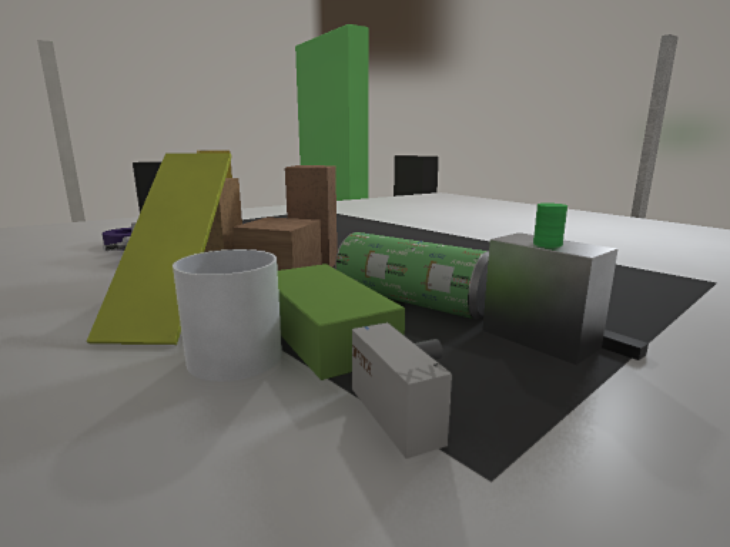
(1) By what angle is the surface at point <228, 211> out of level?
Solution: 90°.
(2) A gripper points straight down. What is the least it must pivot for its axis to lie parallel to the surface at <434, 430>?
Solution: 0°.
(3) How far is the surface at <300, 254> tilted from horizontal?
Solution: 90°.
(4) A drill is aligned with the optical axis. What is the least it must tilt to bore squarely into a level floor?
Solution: 74°.
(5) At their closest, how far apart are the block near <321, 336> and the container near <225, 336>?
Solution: 0.7 cm.
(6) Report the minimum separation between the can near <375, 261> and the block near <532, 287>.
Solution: 0.6 cm.
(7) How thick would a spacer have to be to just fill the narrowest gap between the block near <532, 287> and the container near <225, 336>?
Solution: 14.4 cm.
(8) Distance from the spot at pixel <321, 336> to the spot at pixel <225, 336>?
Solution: 5.3 cm.
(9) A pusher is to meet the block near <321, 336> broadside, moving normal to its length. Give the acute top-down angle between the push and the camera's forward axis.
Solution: 61°.
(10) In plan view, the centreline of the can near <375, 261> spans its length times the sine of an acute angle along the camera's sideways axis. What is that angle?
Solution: 53°.
